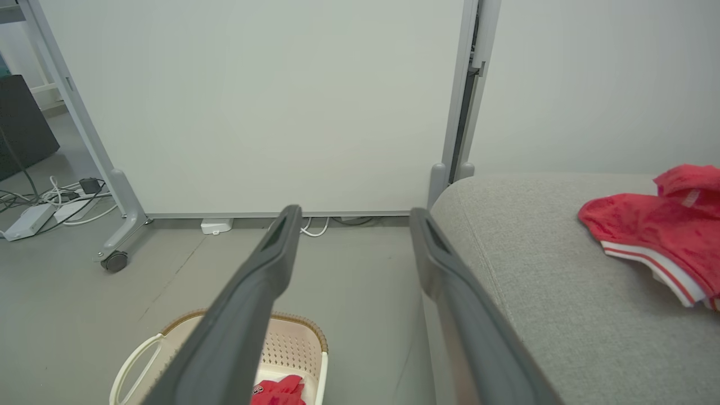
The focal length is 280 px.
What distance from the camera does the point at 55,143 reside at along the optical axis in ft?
5.315

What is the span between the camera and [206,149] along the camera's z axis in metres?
0.763

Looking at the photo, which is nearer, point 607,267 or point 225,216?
point 607,267

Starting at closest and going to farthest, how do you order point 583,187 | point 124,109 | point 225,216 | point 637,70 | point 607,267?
point 607,267, point 583,187, point 637,70, point 124,109, point 225,216

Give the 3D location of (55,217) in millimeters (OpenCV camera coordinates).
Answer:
(-1162, 64, 997)

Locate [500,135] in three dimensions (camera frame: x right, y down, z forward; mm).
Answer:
(380, -175, 725)

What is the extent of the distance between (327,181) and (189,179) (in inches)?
16.35

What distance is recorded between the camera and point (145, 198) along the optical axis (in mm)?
859

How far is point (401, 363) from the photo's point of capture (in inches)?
21.94

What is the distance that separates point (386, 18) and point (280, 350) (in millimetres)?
715

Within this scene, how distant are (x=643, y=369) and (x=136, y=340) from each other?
2.802ft

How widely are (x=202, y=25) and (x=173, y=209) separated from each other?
1.856 feet

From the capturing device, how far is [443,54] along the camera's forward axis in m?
0.625

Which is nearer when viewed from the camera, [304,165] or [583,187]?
[583,187]

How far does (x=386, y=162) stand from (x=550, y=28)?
1.570 feet

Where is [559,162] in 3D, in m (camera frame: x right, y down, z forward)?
(0.568, -0.108, 0.757)

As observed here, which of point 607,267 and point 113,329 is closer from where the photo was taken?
point 607,267

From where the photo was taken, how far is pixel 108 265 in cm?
75.8

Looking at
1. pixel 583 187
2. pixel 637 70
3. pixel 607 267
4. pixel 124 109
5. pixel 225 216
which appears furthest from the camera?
pixel 225 216

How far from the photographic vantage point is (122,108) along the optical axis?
0.703 meters

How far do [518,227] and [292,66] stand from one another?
0.584 metres

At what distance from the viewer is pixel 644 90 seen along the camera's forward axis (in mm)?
632

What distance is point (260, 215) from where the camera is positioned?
0.886 m
